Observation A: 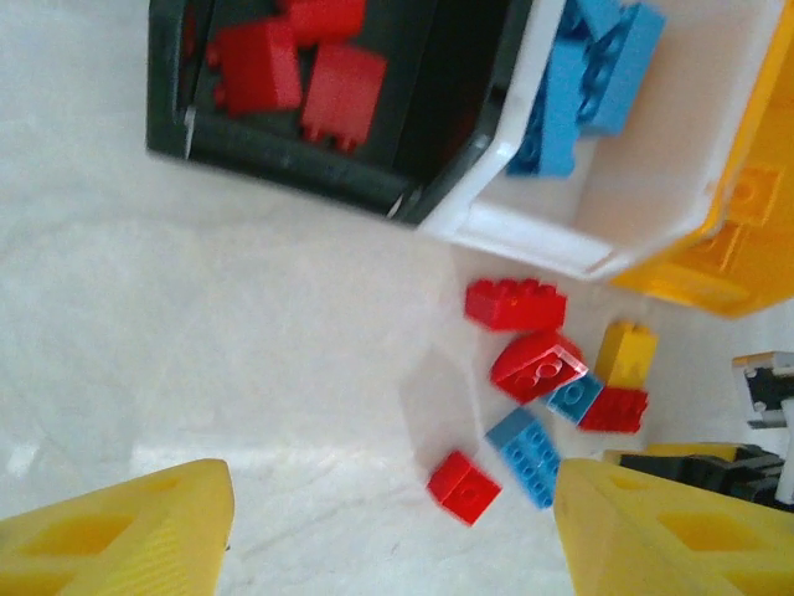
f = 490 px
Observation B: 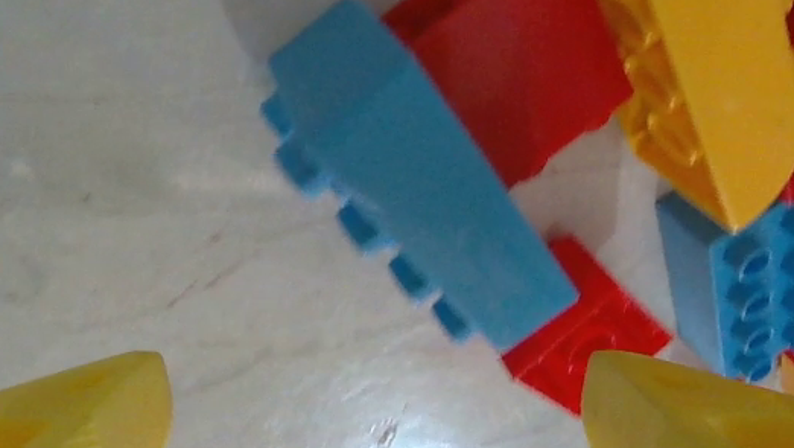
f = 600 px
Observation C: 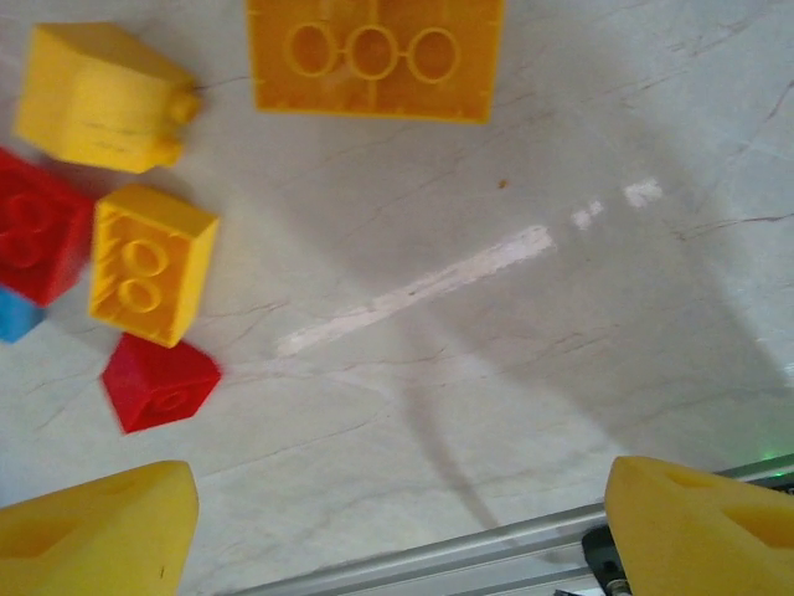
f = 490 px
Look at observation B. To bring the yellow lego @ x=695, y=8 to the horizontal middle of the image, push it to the left.
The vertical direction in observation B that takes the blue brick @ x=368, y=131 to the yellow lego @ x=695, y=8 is up.
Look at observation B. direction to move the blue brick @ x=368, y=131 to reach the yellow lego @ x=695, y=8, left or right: right
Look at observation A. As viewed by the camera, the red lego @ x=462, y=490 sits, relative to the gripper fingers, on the right.
